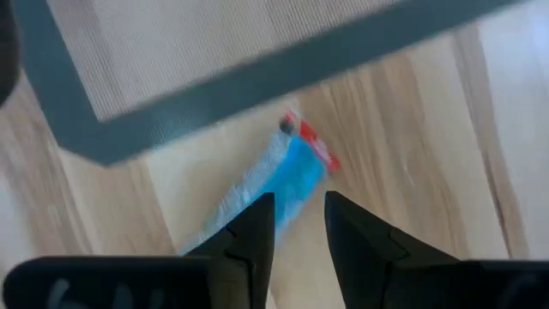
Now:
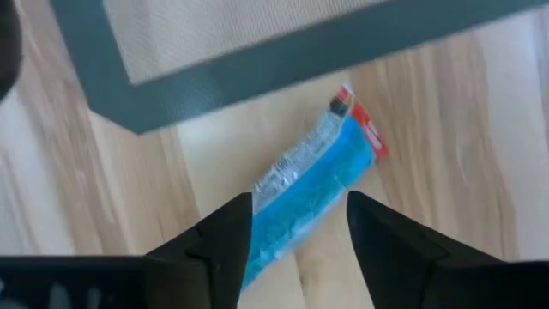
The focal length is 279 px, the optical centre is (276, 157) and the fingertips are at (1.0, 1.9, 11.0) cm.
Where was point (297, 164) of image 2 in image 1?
[254, 183]
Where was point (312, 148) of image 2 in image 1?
[266, 166]
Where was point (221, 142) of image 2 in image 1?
[187, 169]
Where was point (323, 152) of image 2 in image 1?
[277, 168]
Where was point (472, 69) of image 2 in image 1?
[406, 84]
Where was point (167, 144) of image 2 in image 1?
[136, 174]
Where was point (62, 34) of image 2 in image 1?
[29, 79]
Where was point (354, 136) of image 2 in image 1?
[302, 154]
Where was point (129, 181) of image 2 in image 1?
[100, 211]
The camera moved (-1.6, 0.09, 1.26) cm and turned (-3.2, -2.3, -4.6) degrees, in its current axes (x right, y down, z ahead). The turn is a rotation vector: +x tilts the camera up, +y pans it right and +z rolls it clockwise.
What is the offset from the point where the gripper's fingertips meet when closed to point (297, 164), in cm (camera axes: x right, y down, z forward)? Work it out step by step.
In image 1: (254, 183)
Lens distortion: small
With the camera's turn undone = (254, 183) rotated by (3.2, 2.3, 4.6) degrees = (264, 166)
Disparity in x = 264 - 297 = -33 px
Pixels from centre = 264 - 276 = -12 px
Depth = (focal length × move right - pixels from centre × move ahead) / disparity = (279 × (-1.6) - (-12) × 1.26) / (-33) = (-446.4 - (-15.12)) / (-33) = -431.28 / (-33) = 13.1 cm
Right of the camera = (x - centre x) × depth / focal length = (297 - 276) × 13.1 / 279 = 1.0 cm
Down from the camera = (y - centre y) × depth / focal length = (164 - 157) × 13.1 / 279 = 0.3 cm
Offset = (right, down, depth) - fingertips = (1.0, 0.3, 13.1) - (1.0, 1.9, 11.0) = (0.0, -1.6, 2.1) cm
Between the fingers? no
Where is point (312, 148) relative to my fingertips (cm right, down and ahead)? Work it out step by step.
In image 1: (266, 166)
Lens distortion: small
With the camera's turn undone = (266, 166) rotated by (3.2, 2.3, 4.6) degrees = (277, 150)
Disparity in x = 277 - 312 = -35 px
Pixels from centre = 277 - 276 = 1 px
Depth = (focal length × move right - pixels from centre × move ahead) / disparity = (279 × (-1.6) - 1 × 1.26) / (-35) = (-446.4 - 1.26) / (-35) = -447.66 / (-35) = 12.8 cm
Right of the camera = (x - centre x) × depth / focal length = (312 - 276) × 12.8 / 279 = 1.7 cm
Down from the camera = (y - centre y) × depth / focal length = (148 - 157) × 12.8 / 279 = -0.4 cm
Offset = (right, down, depth) - fingertips = (1.7, -0.4, 12.8) - (1.0, 1.9, 11.0) = (0.7, -2.3, 1.8) cm
Between the fingers? no
